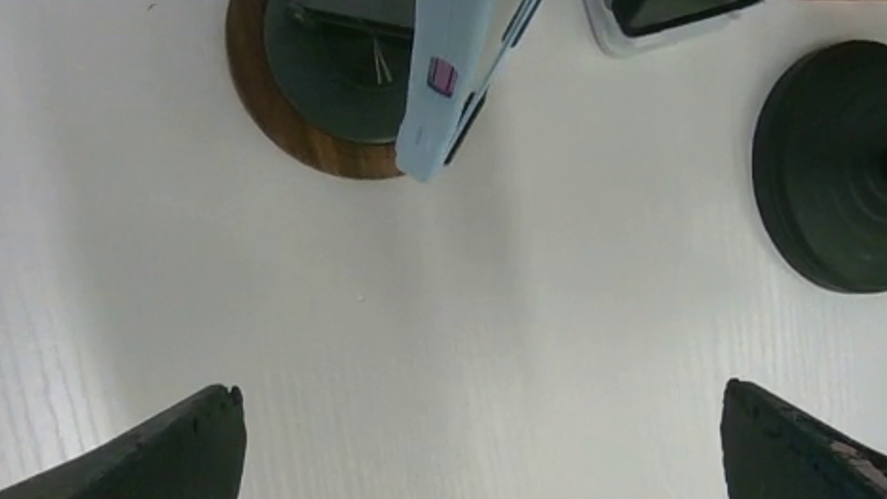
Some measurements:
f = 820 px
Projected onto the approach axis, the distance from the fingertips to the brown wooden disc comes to 139 millimeters.
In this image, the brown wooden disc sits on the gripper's left.
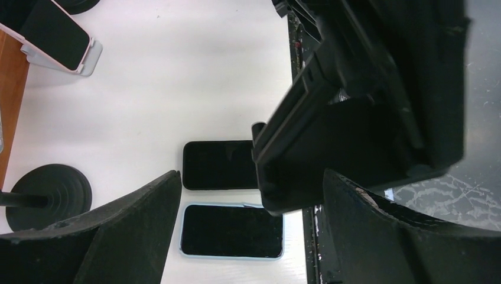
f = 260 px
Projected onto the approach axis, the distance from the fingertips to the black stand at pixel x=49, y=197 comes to 92 millimeters.
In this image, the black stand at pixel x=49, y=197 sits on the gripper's left.
